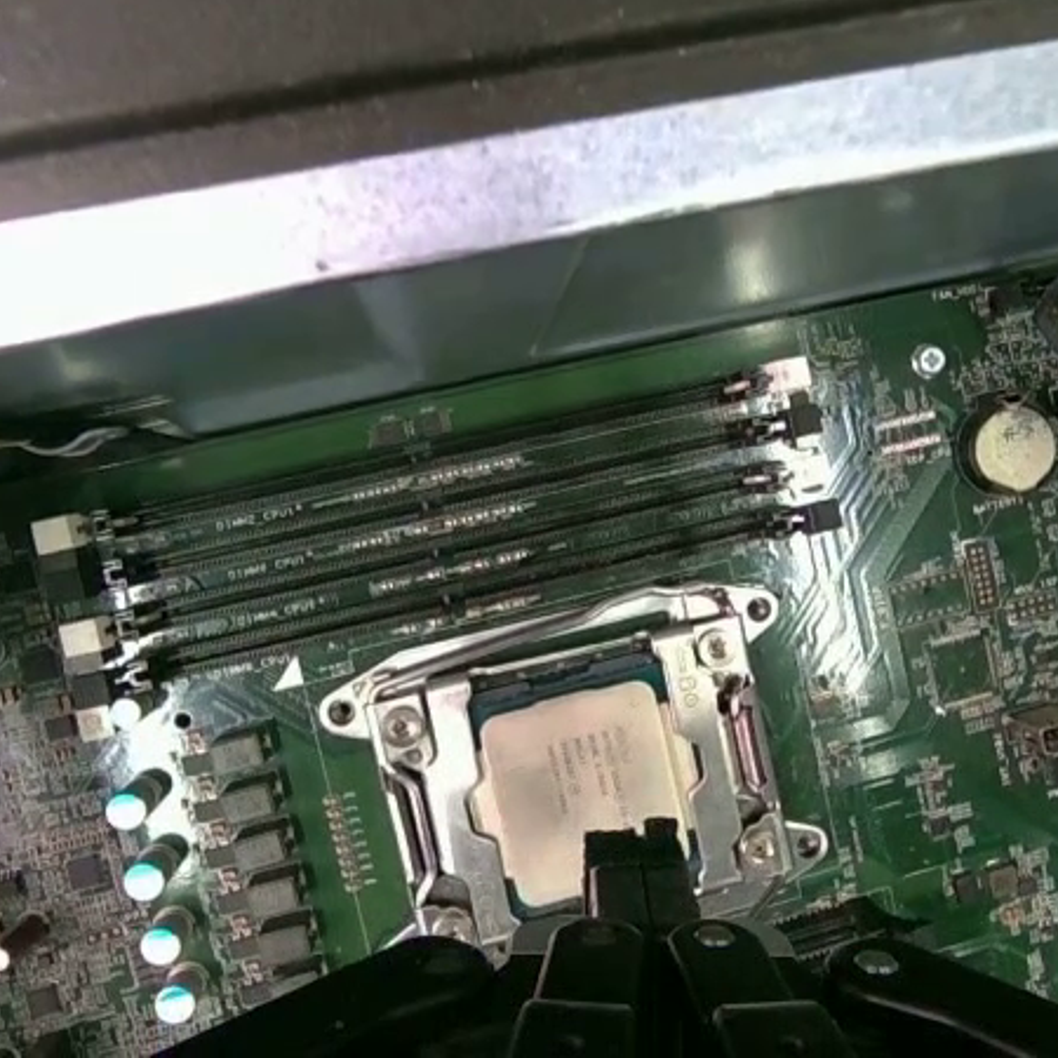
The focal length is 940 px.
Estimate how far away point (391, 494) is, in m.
0.199
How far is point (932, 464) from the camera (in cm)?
21.6
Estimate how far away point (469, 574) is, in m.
0.201
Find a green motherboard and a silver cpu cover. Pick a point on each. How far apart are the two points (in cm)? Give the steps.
Green motherboard: at (892, 464), depth ≈ 21.5 cm
Silver cpu cover: at (619, 727), depth ≈ 19.9 cm
Gap in the image plane ≈ 8.5 cm
Depth gap = 21.5 - 19.9 = 1.6 cm
Straight-line distance = sqrt(gap in the image plane^2 + depth gap^2) = sqrt(8.5^2 + 1.6^2) = 8.6 cm
